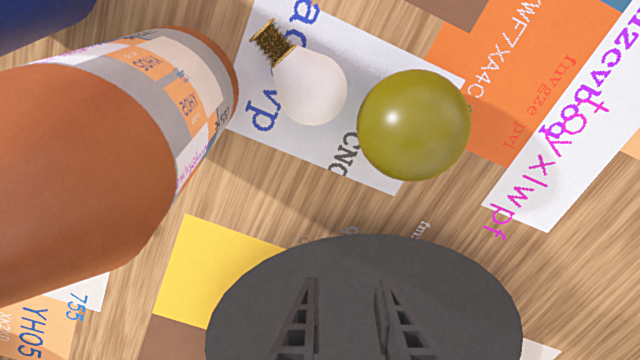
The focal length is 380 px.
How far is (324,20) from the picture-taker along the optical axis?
0.200 m

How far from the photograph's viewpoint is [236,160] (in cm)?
23.8

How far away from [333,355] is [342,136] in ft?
0.618

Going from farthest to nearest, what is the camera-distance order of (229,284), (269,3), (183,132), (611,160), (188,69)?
1. (229,284)
2. (611,160)
3. (269,3)
4. (188,69)
5. (183,132)

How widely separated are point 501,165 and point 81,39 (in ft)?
0.824

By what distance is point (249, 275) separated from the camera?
25.9 cm

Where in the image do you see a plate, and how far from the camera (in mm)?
(347, 289), 280 mm

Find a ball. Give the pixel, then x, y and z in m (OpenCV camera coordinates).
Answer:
(413, 125), at (0.041, -0.024, 0.169)

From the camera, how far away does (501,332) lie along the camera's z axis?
0.285 meters

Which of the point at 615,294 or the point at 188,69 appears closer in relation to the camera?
the point at 188,69

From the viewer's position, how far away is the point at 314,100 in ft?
0.601

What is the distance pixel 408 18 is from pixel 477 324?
0.727 ft

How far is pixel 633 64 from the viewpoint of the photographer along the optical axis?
0.209 metres

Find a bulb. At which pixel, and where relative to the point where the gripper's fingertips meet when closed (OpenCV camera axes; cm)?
(302, 78), offset (-1.8, -8.9, 4.0)

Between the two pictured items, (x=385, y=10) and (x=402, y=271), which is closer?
(x=385, y=10)

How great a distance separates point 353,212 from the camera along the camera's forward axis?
25.5 centimetres

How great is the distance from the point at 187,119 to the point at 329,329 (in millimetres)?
219

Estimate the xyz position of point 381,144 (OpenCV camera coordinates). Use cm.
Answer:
(2.9, -1.6, 17.8)

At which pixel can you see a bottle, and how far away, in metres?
(102,151), 0.096 metres

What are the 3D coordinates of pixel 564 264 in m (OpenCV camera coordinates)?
(0.174, 0.060, 0.273)

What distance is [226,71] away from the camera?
197mm
